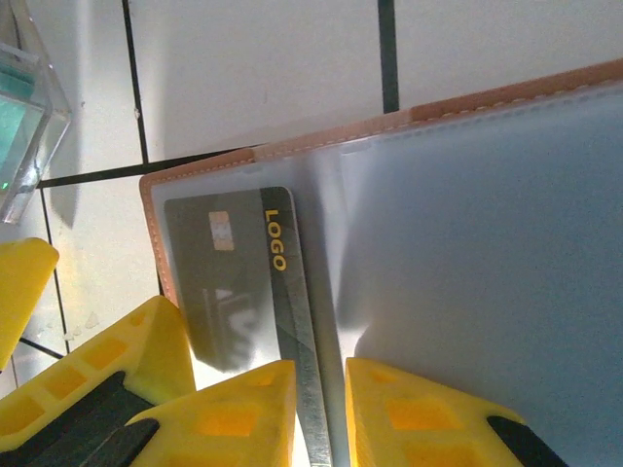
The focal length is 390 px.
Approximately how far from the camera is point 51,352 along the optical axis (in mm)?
231

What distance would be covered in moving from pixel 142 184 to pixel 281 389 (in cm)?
10.5

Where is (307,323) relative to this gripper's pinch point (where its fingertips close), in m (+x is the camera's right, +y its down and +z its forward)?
(-0.003, -0.012, 0.006)

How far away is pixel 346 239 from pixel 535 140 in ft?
0.144

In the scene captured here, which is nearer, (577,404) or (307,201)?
(577,404)

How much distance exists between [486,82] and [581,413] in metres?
0.064

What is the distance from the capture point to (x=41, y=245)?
18.5 cm

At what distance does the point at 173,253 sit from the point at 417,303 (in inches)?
3.06

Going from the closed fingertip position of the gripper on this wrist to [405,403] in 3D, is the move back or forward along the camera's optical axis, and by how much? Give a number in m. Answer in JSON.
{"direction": "back", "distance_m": 0.023}

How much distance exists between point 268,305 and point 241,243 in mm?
18

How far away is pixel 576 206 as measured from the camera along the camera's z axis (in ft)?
0.213

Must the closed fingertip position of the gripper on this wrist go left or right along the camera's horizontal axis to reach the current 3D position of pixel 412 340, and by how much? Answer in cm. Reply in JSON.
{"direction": "right", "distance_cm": 2.1}

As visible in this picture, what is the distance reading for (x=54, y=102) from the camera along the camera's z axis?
170mm

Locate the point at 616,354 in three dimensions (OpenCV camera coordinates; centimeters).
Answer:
(5.1, 1.9, 6.3)

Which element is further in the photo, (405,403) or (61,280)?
(61,280)

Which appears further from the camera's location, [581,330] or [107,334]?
[107,334]

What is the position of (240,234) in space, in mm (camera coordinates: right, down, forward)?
(-19, -1, 103)

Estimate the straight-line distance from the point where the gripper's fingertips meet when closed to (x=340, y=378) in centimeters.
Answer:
0.8

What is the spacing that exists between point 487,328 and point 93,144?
0.549 feet

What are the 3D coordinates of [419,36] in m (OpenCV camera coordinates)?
(0.023, -0.043, 0.081)

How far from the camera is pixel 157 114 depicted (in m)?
0.137

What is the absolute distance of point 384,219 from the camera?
0.087 metres

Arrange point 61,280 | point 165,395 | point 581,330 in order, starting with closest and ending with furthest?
point 581,330, point 165,395, point 61,280

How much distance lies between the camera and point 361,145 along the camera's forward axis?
0.089m

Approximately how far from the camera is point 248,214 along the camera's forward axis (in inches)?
3.94

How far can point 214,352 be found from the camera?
0.121 metres

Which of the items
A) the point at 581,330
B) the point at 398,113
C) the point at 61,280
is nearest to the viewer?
the point at 581,330
